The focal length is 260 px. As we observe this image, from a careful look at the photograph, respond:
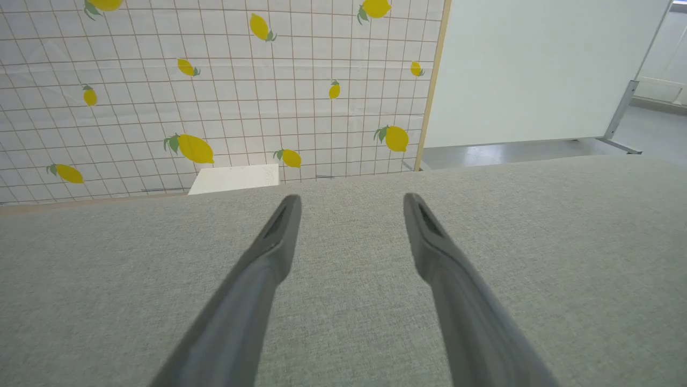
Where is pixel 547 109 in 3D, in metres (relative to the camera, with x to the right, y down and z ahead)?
(0.907, -0.322, 1.119)

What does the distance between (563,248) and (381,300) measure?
16.0 centimetres

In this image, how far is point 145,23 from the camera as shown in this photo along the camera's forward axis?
1.791 feet

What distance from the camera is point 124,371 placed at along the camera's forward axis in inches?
4.81

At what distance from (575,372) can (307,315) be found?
143 millimetres

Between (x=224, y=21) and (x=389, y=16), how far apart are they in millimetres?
392

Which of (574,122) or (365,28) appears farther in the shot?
(574,122)

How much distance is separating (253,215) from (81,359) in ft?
0.454

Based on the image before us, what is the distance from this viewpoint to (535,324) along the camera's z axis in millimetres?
147

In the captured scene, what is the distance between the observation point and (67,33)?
521 mm

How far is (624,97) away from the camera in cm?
115.8

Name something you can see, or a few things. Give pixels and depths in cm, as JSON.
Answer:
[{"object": "white panel", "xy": [536, 69], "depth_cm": 100.8}, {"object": "lemon-print screen", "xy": [215, 107], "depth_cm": 66.8}]

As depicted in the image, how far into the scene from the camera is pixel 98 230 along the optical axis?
21.8cm

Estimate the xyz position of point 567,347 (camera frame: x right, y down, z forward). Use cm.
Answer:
(12.4, 9.0, 13.5)

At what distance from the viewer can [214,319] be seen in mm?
58

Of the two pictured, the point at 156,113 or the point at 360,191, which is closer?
the point at 360,191

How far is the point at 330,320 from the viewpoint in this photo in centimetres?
14.8

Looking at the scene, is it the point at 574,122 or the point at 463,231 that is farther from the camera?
the point at 574,122
